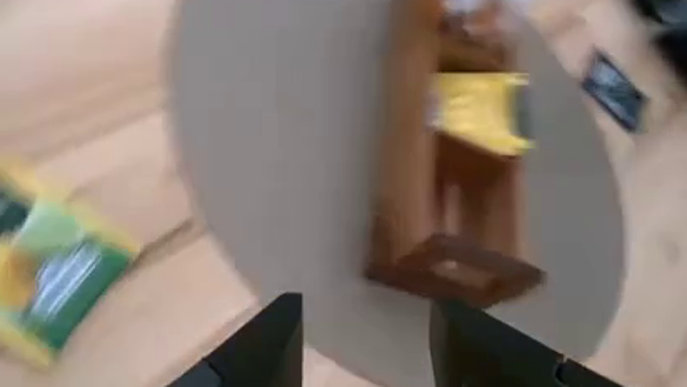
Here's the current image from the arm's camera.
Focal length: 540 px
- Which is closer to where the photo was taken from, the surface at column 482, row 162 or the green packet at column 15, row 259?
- The green packet at column 15, row 259.
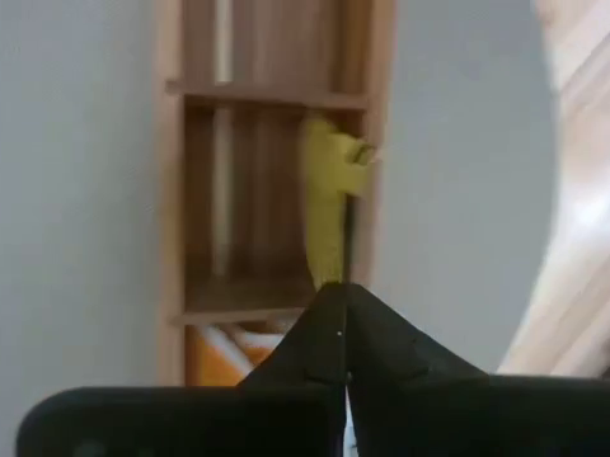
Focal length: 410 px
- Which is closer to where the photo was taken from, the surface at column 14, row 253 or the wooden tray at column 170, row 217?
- The wooden tray at column 170, row 217.
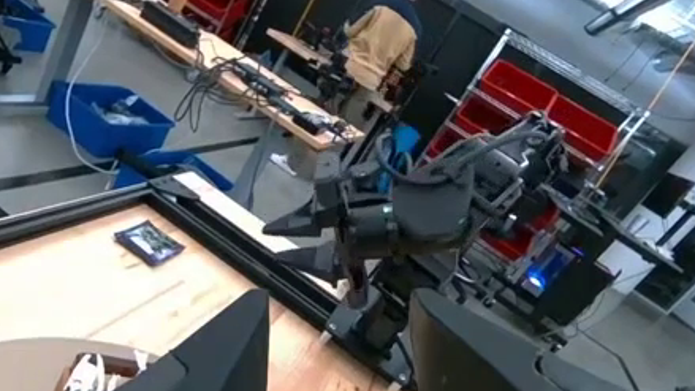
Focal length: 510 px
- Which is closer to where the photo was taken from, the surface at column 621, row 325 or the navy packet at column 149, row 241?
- The navy packet at column 149, row 241.
